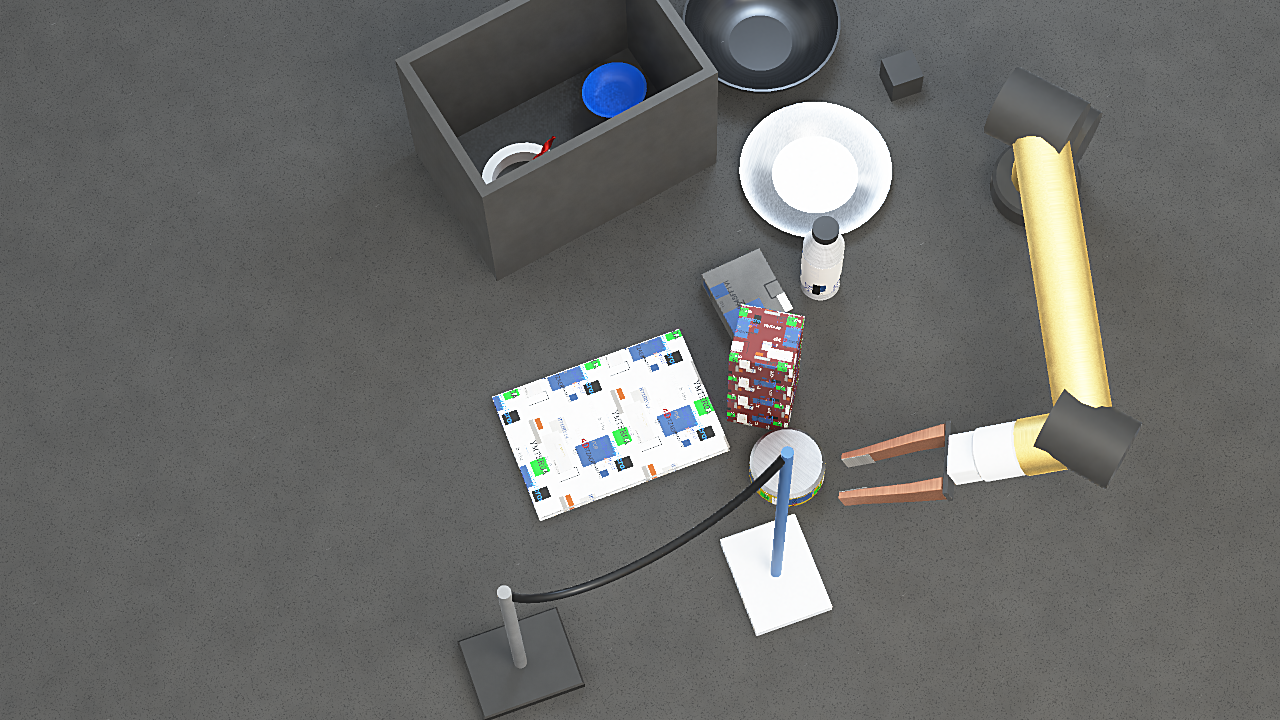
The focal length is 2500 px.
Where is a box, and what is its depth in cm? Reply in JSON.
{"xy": [764, 367], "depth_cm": 267.8}
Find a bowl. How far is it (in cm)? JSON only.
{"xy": [613, 89], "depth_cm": 296.5}
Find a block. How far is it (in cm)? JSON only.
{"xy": [901, 75], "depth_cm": 297.2}
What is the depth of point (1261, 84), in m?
3.001
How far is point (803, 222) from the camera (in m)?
2.930
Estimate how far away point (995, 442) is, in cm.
261.6
